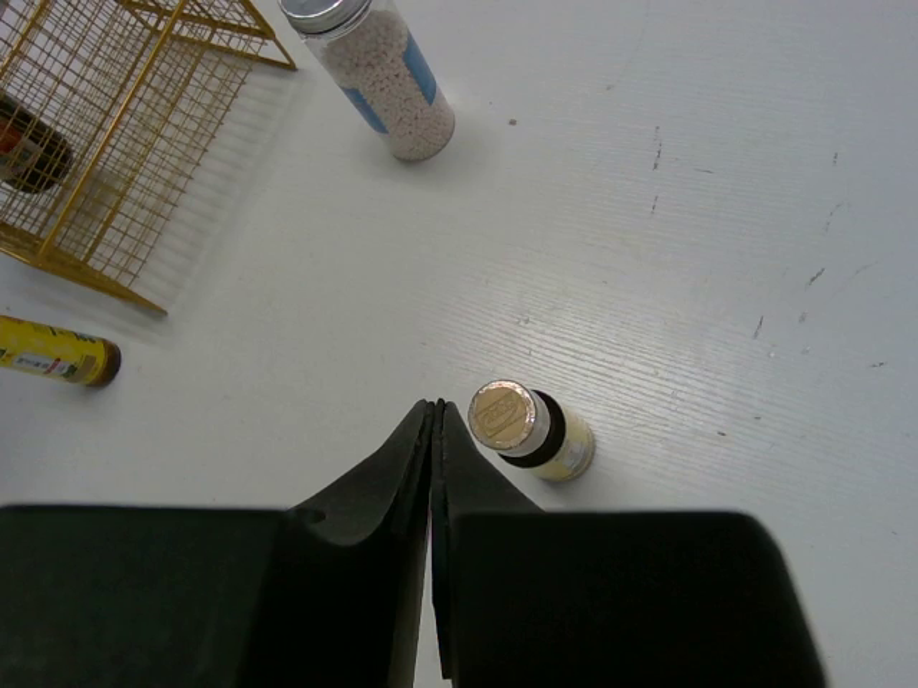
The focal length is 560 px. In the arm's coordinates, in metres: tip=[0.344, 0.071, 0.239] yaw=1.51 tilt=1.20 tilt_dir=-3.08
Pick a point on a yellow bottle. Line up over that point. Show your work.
Yellow bottle: pixel (531, 430)
Where the gripper would land: (508, 451)
Offset right in the image: about 0.012 m
Offset up in the image: about 0.007 m
Image right, in the arm's axes = (cos(yaw), sin(yaw)) = (cos(1.51), sin(1.51)) = (0.061, 0.998)
Image up, in the arm's axes = (-sin(yaw), cos(yaw)) = (-0.998, 0.061)
Move = offset right * image right + offset up * image up = 0.012 * (0.061, 0.998) + 0.007 * (-0.998, 0.061) = (-0.006, 0.012) m
New position = tip + move = (0.344, 0.071) + (-0.006, 0.012) = (0.338, 0.083) m
Distance to move = sqrt((-0.006)^2 + 0.012^2) = 0.013 m
Lined up before moving (within 0.02 m)? 0.013 < 0.02, so yes
